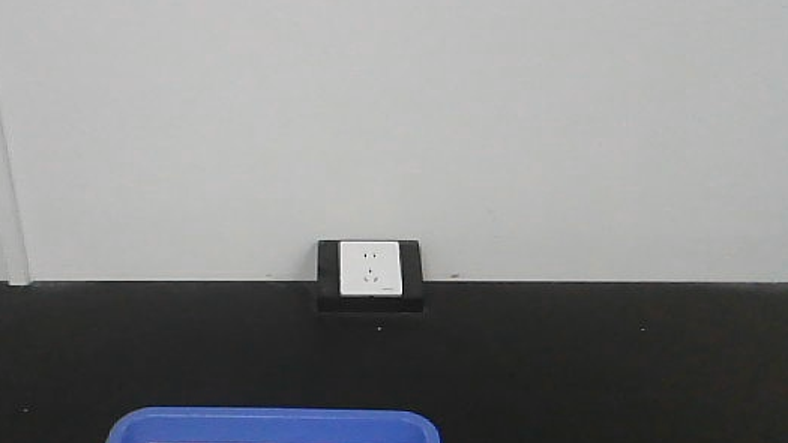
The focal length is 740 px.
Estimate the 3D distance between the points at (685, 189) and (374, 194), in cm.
43.8
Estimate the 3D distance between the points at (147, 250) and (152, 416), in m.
0.352
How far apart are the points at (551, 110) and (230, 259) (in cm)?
49.5
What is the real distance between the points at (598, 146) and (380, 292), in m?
0.360
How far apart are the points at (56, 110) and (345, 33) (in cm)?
40.2
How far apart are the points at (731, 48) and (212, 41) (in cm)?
67.2
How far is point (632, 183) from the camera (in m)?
1.041
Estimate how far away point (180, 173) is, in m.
1.023
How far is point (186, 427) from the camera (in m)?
0.772
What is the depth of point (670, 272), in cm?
109.7
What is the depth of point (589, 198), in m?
1.046
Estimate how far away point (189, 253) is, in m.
1.076
